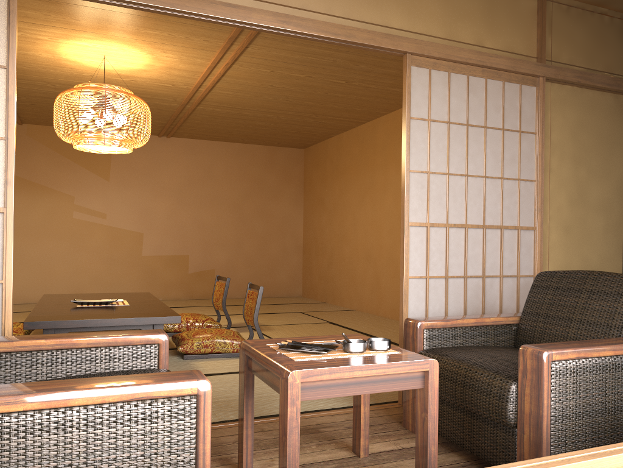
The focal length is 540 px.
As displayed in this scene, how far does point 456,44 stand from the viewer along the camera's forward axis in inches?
125

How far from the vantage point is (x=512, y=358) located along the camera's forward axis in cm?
226

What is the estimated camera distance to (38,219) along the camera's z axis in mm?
7568

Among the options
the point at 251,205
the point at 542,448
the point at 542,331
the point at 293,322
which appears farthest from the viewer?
the point at 251,205

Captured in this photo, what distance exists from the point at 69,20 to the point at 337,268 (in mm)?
4897

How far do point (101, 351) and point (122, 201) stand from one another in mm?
6446

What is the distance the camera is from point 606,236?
3.66 meters

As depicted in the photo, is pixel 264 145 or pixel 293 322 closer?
pixel 293 322

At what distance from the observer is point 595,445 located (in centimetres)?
192

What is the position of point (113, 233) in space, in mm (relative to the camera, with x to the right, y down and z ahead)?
(-2923, -164, 7963)

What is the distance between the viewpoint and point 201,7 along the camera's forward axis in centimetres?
250

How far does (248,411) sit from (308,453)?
0.41 meters

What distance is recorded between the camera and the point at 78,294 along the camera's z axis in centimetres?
529

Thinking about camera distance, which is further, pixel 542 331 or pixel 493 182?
pixel 493 182

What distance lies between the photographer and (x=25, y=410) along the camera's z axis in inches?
48.0

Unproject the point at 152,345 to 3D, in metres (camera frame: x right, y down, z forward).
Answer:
(-0.61, 0.38, 2.05)

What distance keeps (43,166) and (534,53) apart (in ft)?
21.9

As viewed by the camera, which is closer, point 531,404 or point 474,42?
point 531,404

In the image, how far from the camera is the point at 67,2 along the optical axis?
367cm

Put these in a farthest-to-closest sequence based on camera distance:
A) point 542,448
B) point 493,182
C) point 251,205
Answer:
point 251,205 > point 493,182 > point 542,448

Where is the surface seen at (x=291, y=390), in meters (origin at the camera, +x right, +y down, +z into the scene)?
(-0.06, 0.43, 1.60)

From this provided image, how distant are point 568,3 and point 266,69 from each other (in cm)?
257

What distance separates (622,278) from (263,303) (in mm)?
6044
